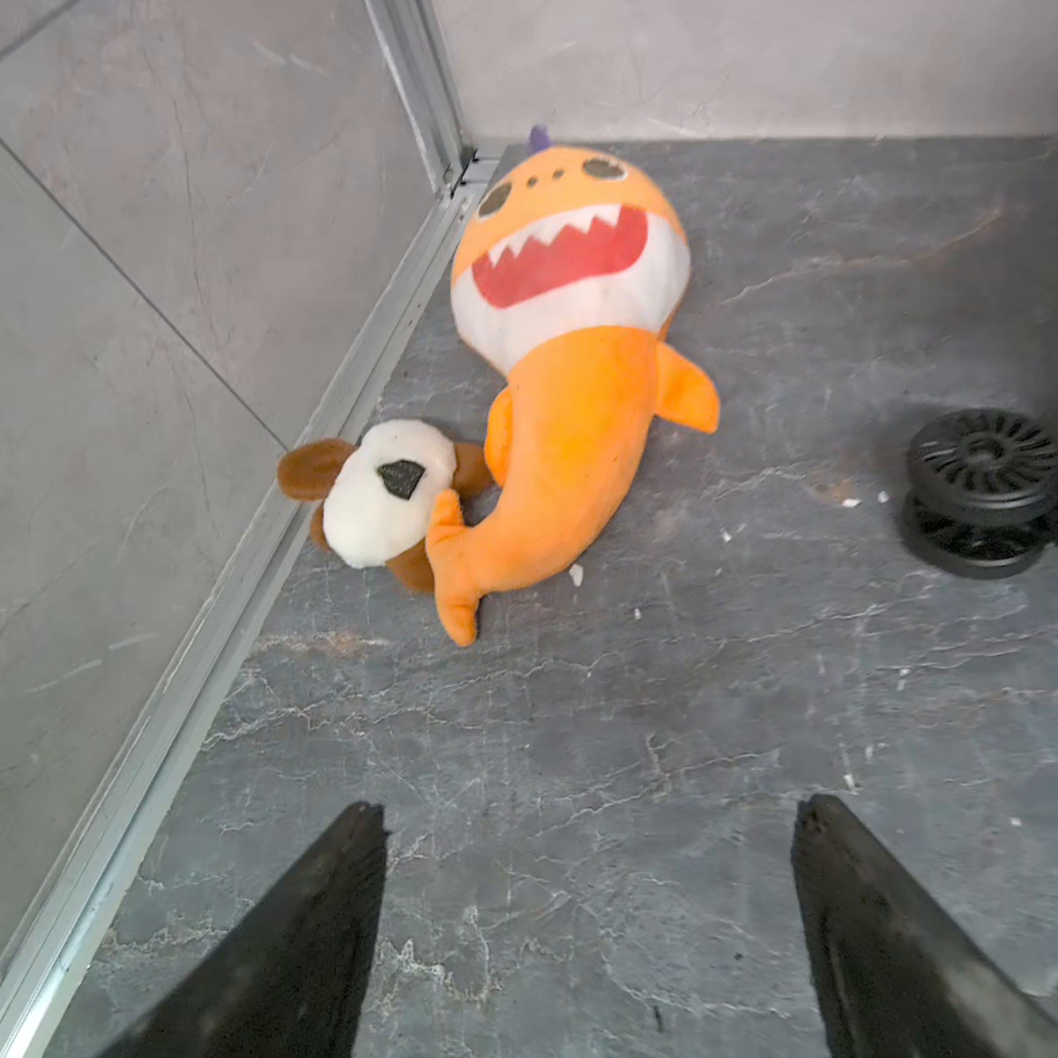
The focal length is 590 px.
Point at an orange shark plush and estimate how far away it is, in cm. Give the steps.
Location: (570, 266)
Edges: (564, 569), (603, 154)
Size in pixels = √((603 - 564)² + (569 - 154)²) = 417 px
Actual size ≈ 18.0 cm
Depth = focal length · actual size / size in pixels = 590 · 18.0 / 417 = 25.5 cm
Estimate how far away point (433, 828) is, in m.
0.235
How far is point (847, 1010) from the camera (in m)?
0.076
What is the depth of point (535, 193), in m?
0.270
